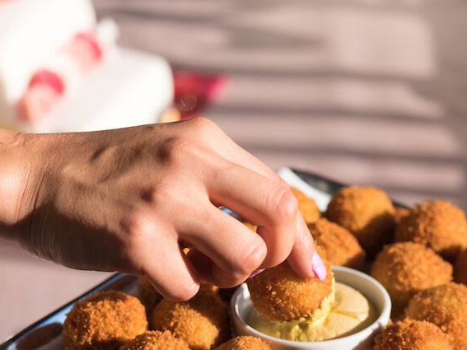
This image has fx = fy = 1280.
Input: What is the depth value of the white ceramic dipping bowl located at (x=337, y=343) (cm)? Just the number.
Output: 61.8
